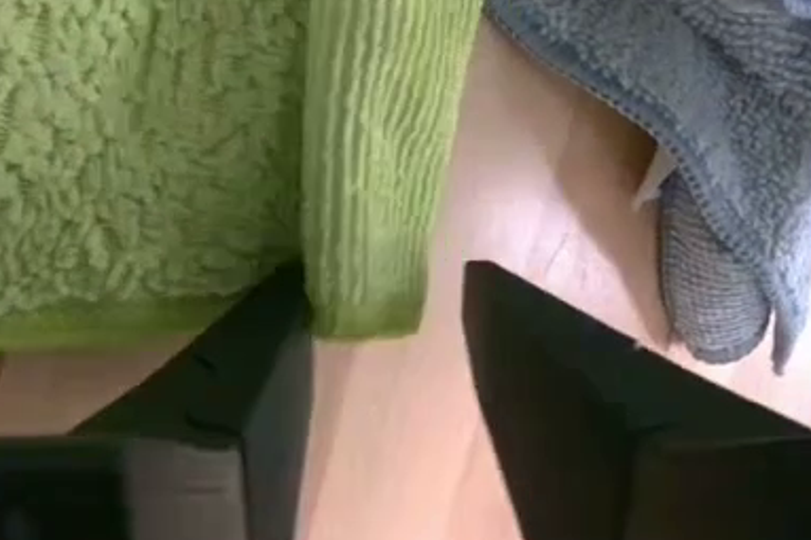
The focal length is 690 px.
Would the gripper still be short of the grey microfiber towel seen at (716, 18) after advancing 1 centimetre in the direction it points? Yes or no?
Yes.

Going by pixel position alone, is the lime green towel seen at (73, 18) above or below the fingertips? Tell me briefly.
In the image, the lime green towel seen at (73, 18) is above the fingertips.

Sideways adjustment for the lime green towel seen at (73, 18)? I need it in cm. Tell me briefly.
From here, 4.4 centimetres to the left.

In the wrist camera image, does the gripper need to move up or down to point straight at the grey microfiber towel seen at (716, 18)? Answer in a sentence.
Move up in the image.

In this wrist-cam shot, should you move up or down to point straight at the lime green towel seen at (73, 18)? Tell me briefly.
Up in the wrist-cam view.

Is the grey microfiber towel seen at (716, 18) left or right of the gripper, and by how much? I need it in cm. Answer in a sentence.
I'd say 5.9 centimetres to the right.

